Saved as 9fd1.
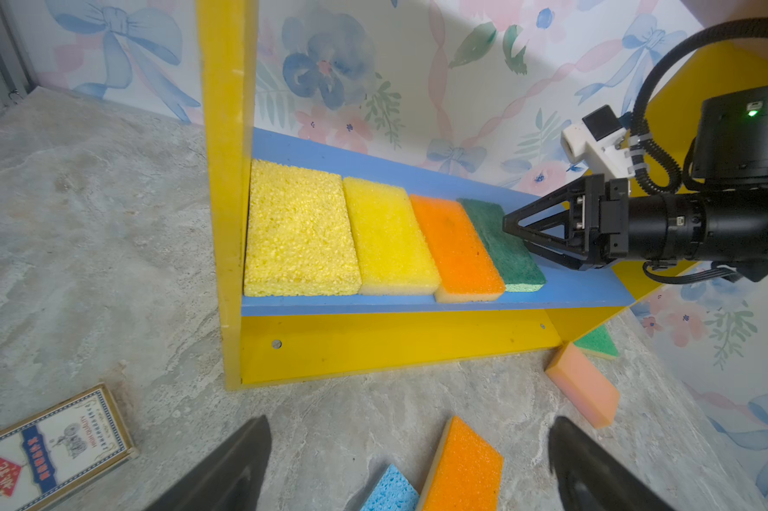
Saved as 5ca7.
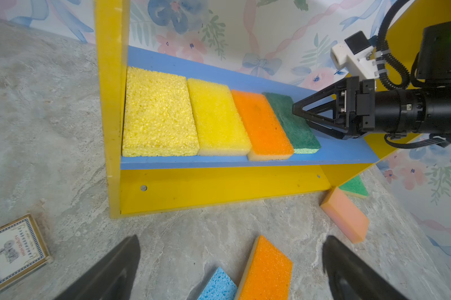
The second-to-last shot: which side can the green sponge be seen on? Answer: right
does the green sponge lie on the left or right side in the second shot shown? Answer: right
